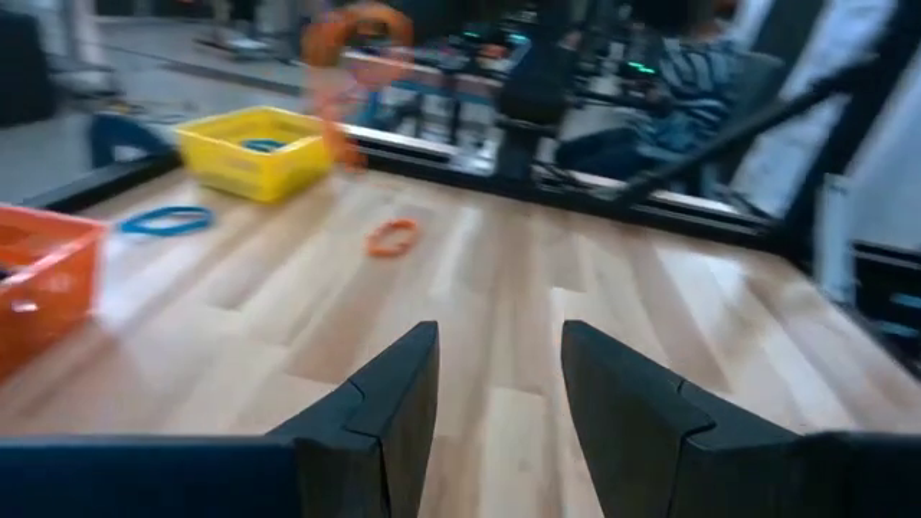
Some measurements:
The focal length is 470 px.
Measured from the fingertips, the yellow basket at pixel (264, 177) is 0.41m away.
The forward offset of the orange basket at pixel (39, 315) from the gripper's fingertips along the gripper's pointing direction is 0.12m.
I need to move sideways to line up with the orange basket at pixel (39, 315), and the move is 0.24m to the left.
